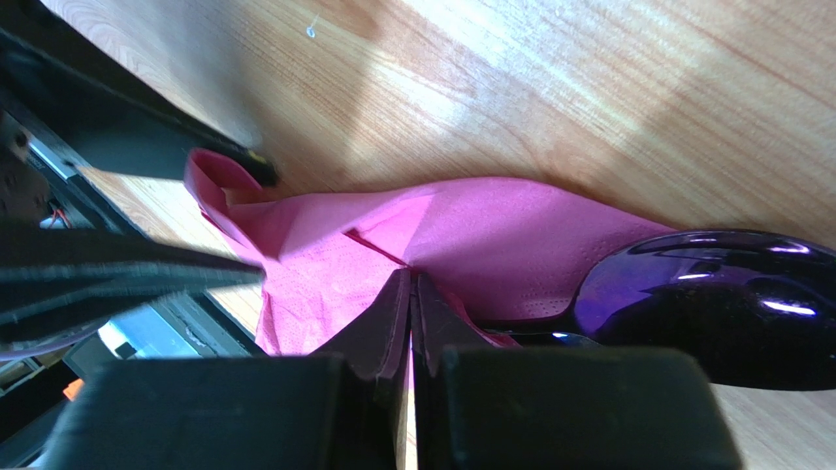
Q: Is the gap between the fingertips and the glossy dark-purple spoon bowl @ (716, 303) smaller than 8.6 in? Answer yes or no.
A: yes
